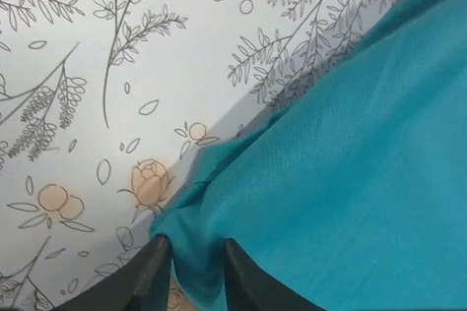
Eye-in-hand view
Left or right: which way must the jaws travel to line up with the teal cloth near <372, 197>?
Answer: right
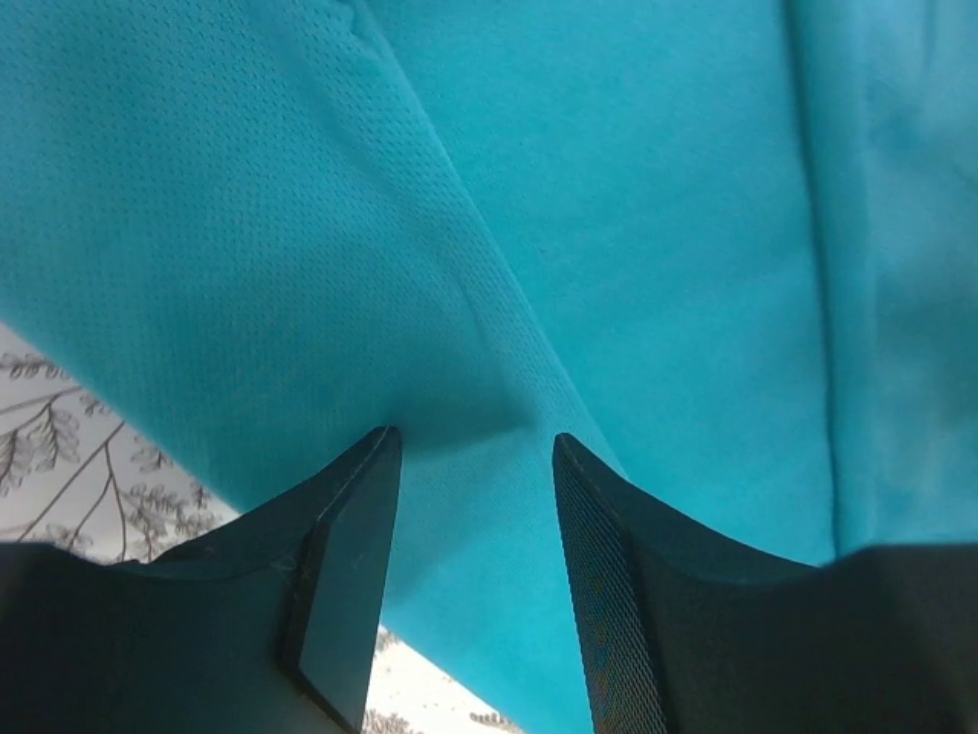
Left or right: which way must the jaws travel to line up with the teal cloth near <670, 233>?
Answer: right
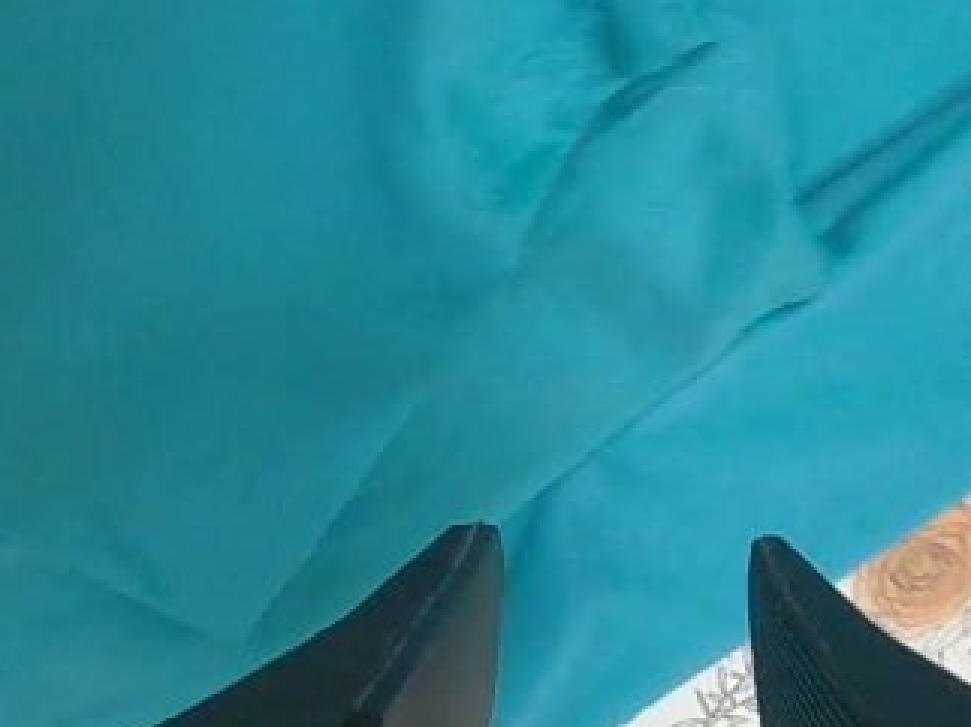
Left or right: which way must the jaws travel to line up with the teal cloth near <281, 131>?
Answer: left
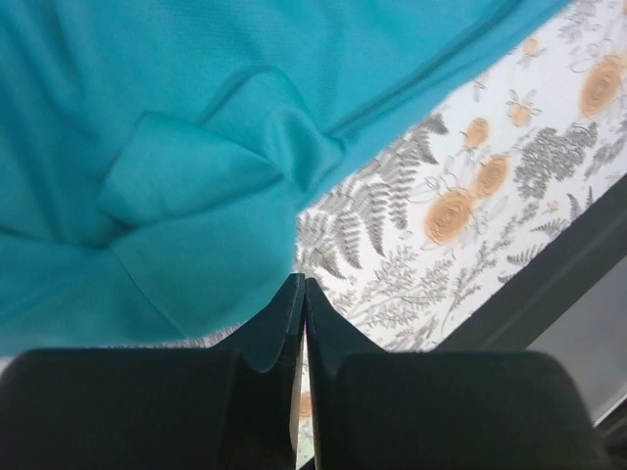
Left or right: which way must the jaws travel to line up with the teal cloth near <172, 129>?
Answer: left
